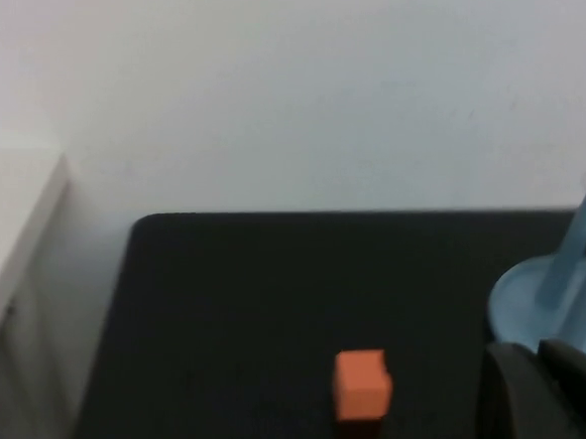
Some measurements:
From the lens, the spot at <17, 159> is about 72.2 centimeters away.
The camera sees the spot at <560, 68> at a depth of 67.3 centimeters.
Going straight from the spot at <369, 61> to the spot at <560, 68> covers 20.8 centimeters.
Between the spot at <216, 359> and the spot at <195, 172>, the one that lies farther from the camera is the spot at <195, 172>.
